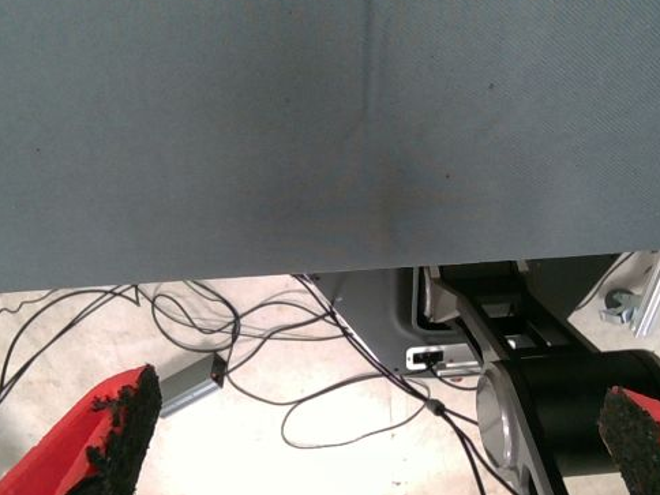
- Check if the spot at pixel (645, 72) is closer to camera than the spot at pixel (216, 492).
- Yes
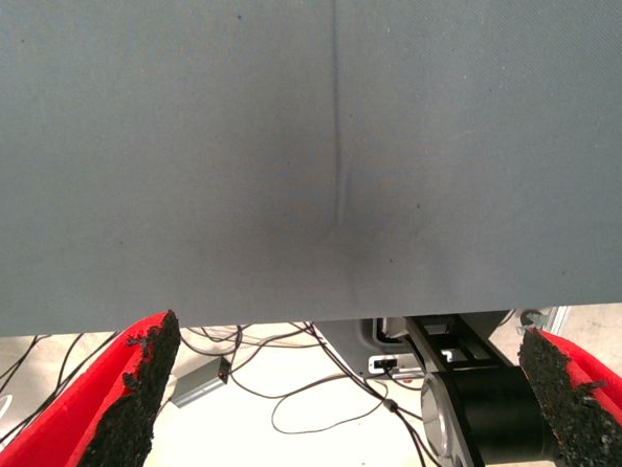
- Check if the spot at pixel (215, 197) is closer to camera than the spot at pixel (488, 320).
- Yes
